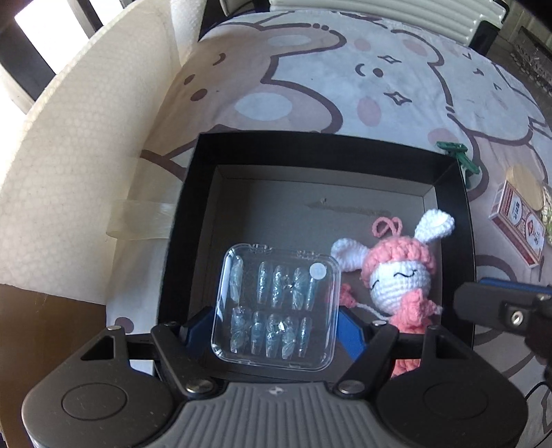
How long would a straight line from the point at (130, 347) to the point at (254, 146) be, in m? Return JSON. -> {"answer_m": 0.153}
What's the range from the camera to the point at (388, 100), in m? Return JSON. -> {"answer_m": 0.241}
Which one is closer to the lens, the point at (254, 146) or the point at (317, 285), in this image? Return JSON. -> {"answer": "point at (317, 285)"}
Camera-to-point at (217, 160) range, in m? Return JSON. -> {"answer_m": 0.191}
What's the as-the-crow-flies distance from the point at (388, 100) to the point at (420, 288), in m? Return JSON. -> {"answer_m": 0.230}
